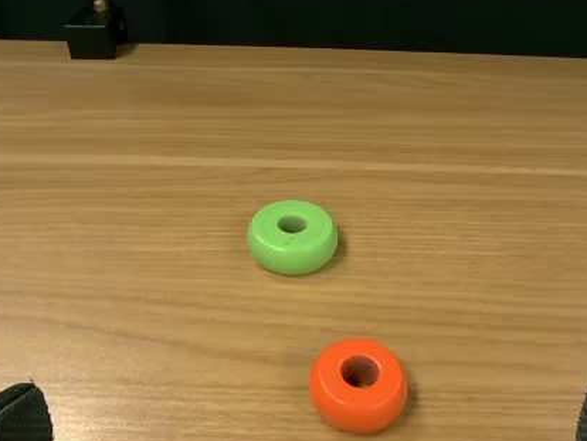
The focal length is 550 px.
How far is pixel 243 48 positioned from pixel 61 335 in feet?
1.288

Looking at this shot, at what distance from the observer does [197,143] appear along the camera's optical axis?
43.4 cm

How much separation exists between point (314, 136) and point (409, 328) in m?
0.203

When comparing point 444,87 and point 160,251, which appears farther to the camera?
point 444,87

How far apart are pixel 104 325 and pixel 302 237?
0.116 meters

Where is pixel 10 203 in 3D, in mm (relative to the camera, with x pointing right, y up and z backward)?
(-190, 11, -374)

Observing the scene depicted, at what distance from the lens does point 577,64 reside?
22.40 inches

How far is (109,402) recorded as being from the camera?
0.255 m

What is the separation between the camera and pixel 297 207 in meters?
0.337

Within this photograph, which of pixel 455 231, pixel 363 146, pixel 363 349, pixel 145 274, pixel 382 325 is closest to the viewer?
pixel 363 349

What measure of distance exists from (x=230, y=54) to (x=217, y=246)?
11.95 inches

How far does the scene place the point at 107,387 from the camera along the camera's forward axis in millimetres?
261

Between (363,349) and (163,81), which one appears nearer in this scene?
(363,349)

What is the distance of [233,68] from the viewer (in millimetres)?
547

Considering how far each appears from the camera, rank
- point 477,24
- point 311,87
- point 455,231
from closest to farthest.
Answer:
point 455,231 → point 311,87 → point 477,24

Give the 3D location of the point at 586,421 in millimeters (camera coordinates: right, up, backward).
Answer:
(49, -34, -90)

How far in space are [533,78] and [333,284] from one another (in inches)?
14.14

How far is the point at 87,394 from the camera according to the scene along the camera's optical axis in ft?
0.845

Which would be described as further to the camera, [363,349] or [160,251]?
[160,251]

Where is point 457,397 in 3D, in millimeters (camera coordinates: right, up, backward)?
(77, -83, -256)

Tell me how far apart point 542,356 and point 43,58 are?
53.3cm

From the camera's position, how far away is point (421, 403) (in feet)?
0.833

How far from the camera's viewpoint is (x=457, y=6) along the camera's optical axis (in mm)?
658
